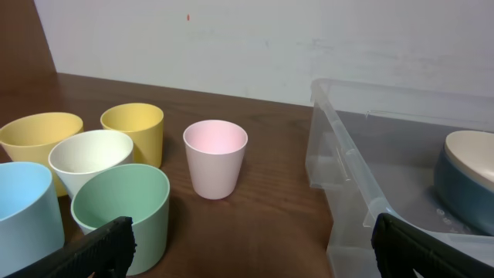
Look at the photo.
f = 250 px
**Question:** Which way across the photo must the blue bowl located at <467, 198> be dragged so that it reaches the yellow cup located at <36, 131>? Answer right or left.
**Answer:** left

**Question:** If the robot picked up the green cup located at <126, 191> and carried it to the container located at <381, 127>, would that object end up farther from the camera or closer to it than where it started?
**Answer:** farther

**Question:** Should a helper move the container located at <381, 127> left or right, as seen here, to put it in line with the gripper?
**Answer:** left

**Question:** Is the blue bowl located at <467, 198> down or up from the pink cup located at <214, 138>, going by the image?
**Answer:** down

**Question:** Does the claw lie to the right of the pink cup located at <214, 138> here?
**Answer:** yes

**Question:** Seen from the wrist camera, is moving the container located at <381, 127> toward the green cup located at <126, 191> a move to the right or to the left?
**Answer:** left

